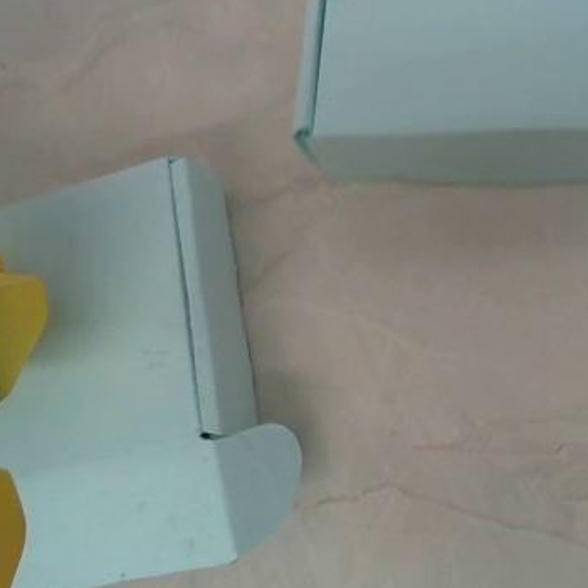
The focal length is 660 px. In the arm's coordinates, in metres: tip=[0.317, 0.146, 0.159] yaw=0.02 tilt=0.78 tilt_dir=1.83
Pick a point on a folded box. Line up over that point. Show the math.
Folded box: pixel (538, 5)
Spot straight below the gripper: (441, 470)
Gap right in the image ≈ 0.045 m
Gap up in the image ≈ 0.149 m
Image right, in the arm's axes = (cos(yaw), sin(yaw)) = (cos(0.02), sin(0.02)) = (1.000, 0.020)
Image up, in the arm's axes = (-sin(yaw), cos(yaw)) = (-0.020, 1.000)
Move = gap right × image right + gap up × image up = 0.045 × (1.000, 0.020) + 0.149 × (-0.020, 1.000) = (0.042, 0.150) m
New position = tip + move = (0.317, 0.146) + (0.042, 0.150) = (0.359, 0.296) m
Length of the move = √(0.042² + 0.150²) = 0.156 m
Lined up to begin with (within 0.02 m)? 0.156 ≥ 0.02, so no
